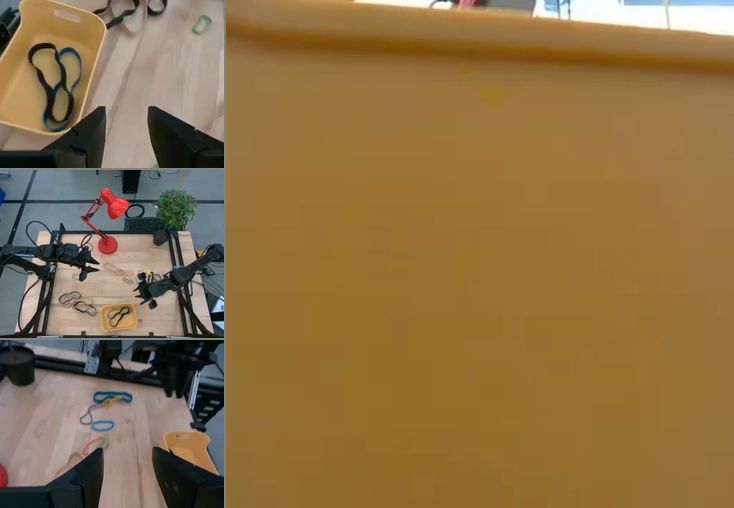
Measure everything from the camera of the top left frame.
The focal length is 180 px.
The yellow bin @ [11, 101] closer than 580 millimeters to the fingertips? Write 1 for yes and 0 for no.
1
